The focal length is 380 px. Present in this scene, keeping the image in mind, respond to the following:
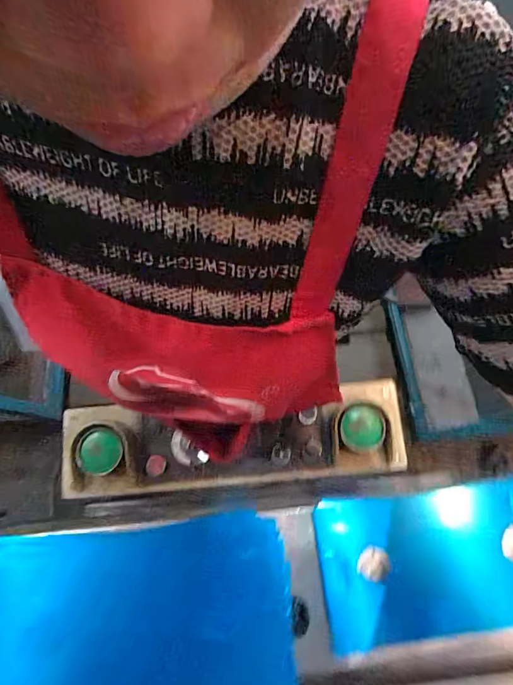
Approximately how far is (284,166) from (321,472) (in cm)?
51.9

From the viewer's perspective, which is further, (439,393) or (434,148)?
(439,393)

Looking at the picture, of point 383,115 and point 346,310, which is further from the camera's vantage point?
point 346,310

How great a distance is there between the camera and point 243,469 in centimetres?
59.4

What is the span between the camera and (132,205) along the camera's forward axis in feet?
0.661

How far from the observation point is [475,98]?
6.20 inches

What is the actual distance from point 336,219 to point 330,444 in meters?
0.467

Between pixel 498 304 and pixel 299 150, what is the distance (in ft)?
0.423

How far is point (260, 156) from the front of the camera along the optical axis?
178 mm

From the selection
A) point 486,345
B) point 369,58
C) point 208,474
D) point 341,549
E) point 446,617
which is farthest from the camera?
point 208,474

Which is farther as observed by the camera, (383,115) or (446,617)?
(446,617)

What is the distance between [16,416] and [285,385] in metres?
1.523

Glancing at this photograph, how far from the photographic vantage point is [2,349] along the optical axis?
1093 millimetres

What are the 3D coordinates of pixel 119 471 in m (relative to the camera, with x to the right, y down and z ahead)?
(-0.215, 0.202, 0.593)

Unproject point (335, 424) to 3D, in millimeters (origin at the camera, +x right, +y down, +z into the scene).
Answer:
(124, 128, 595)

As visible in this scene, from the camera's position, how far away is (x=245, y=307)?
0.780ft

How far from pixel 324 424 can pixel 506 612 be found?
0.988 feet

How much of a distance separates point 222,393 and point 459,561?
0.410 m

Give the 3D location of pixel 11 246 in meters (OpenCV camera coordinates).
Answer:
(-0.149, -0.059, 0.231)

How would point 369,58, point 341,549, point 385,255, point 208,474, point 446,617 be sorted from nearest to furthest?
point 369,58, point 385,255, point 446,617, point 341,549, point 208,474

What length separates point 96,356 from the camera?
11.30 inches

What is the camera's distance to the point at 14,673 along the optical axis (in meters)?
0.405

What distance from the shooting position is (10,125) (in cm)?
18.7
